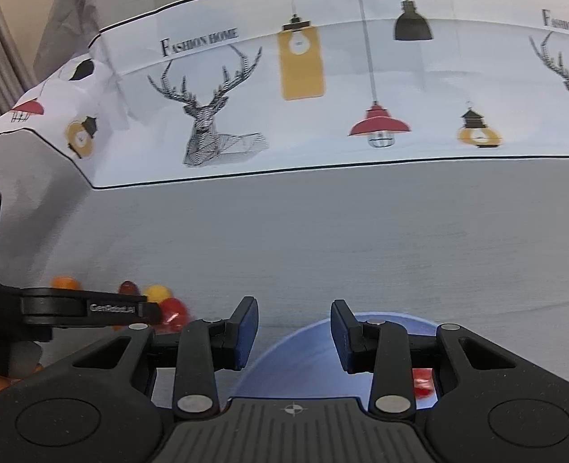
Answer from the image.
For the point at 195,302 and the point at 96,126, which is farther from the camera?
point at 96,126

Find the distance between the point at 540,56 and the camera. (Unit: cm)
35.1

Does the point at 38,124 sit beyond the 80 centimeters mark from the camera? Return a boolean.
False

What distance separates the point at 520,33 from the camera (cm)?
34.8

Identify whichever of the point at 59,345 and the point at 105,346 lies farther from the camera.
point at 59,345

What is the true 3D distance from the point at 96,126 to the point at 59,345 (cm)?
35.1

